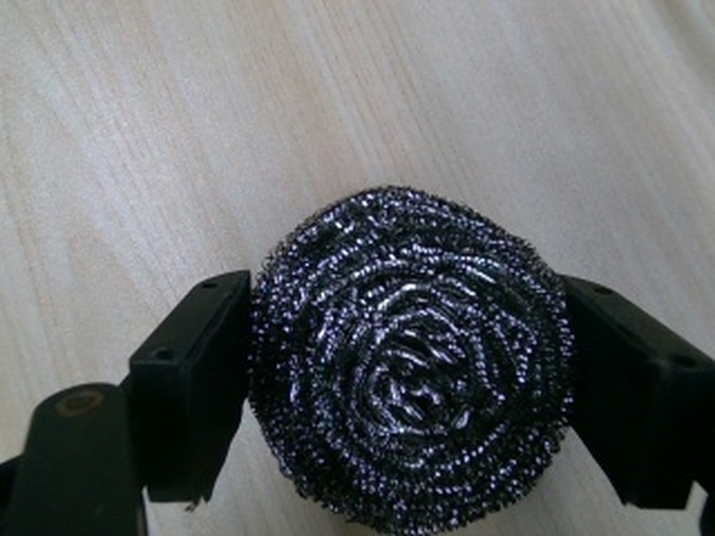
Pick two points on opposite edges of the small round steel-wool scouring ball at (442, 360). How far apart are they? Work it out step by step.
Real size ≈ 4.8 cm
Endpoints: (251, 360), (568, 360)
Apparent size = 568 - 251 = 317 px
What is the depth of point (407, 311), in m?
0.07
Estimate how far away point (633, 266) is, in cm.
11.4
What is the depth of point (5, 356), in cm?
11.7
